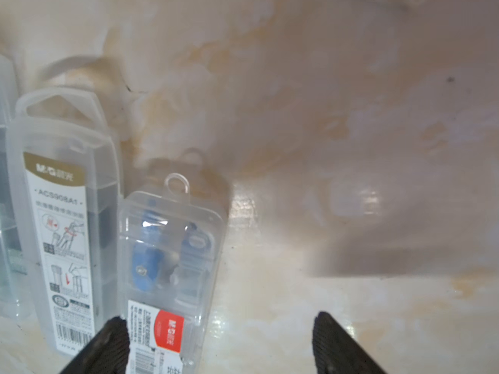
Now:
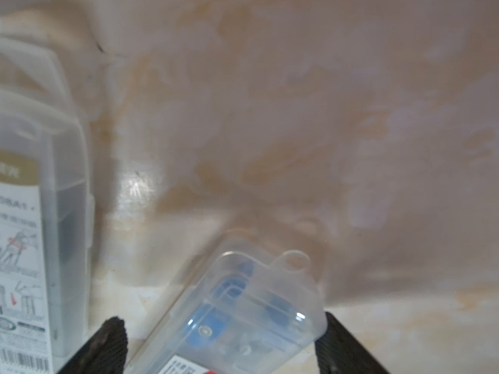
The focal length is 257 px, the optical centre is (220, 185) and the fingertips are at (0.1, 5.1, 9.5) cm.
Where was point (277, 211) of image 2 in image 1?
[270, 203]
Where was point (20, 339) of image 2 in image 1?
[71, 316]
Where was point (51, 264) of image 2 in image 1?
[93, 248]
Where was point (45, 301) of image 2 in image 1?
[89, 280]
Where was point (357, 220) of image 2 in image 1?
[340, 210]
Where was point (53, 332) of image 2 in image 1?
[95, 309]
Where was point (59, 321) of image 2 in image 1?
[100, 299]
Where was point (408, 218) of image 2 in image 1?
[385, 205]
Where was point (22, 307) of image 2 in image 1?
[73, 286]
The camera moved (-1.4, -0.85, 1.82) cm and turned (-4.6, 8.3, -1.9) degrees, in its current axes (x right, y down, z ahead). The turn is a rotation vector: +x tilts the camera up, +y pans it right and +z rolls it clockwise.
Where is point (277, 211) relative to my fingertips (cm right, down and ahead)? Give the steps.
In image 1: (270, 203)
Lens distortion: small
Corrected for the turn = (270, 203) rotated by (4.6, -8.3, 1.9) degrees = (232, 183)
Shift in x = 232 - 277 = -45 px
Pixels from centre = 232 - 220 = 12 px
Depth = (focal length * move right - pixels from centre * move ahead) / shift = (257 * (-1.4) - 12 * 1.82) / (-45) = (-359.8 - 21.84) / (-45) = -381.64 / (-45) = 8.5 cm
Right of the camera = (x - centre x) * depth / focal length = (277 - 220) * 8.5 / 257 = 1.9 cm
Down from the camera = (y - centre y) * depth / focal length = (211 - 185) * 8.5 / 257 = 0.9 cm
Offset = (right, down, depth) - fingertips = (1.9, 0.9, 8.5) - (0.1, 5.1, 9.5) = (1.8, -4.2, -1.0) cm
Between the fingers? no
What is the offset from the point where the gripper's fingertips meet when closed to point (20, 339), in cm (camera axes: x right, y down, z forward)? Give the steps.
In image 1: (71, 316)
Lens distortion: small
Corrected for the turn = (71, 316) rotated by (4.6, -8.3, 1.9) degrees = (19, 297)
Shift in y = 297 - 339 = -42 px
Pixels from centre = 297 - 185 = 112 px
Depth = (focal length * move down - pixels from centre * move ahead) / shift = (257 * (-0.85) - 112 * 1.82) / (-42) = (-218.45 - 203.84) / (-42) = -422.29 / (-42) = 10.1 cm
Right of the camera: about -7.9 cm
Down from the camera: about 5.7 cm
Offset = (right, down, depth) - fingertips = (-7.9, 5.7, 10.1) - (0.1, 5.1, 9.5) = (-8.0, 0.6, 0.6) cm
Between the fingers? no
